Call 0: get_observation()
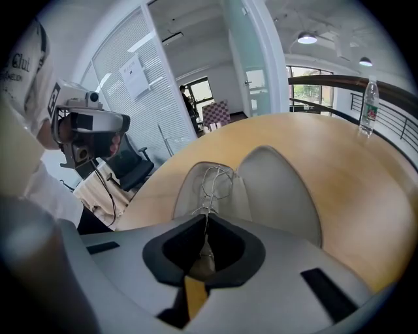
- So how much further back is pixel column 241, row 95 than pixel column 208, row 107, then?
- Approx. 32.1cm.
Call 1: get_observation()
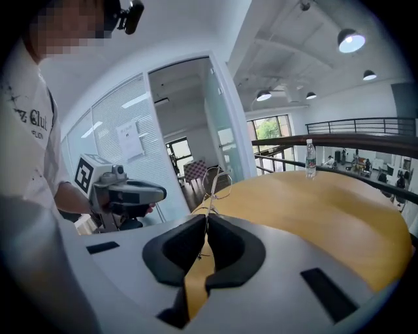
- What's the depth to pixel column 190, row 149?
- Approx. 291.1cm.
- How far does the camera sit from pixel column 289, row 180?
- Approx. 43.4cm.
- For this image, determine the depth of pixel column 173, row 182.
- Approx. 94.8cm.
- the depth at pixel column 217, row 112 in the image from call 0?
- Approx. 169.7cm.
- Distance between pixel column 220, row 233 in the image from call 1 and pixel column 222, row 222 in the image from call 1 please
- Approx. 1.0cm.
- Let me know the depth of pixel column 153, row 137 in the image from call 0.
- Approx. 97.0cm.
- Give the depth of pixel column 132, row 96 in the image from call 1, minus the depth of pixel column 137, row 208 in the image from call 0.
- 51.6cm.
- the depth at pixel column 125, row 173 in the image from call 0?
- Approx. 107.2cm.
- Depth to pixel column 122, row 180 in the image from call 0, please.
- Approx. 102.0cm.
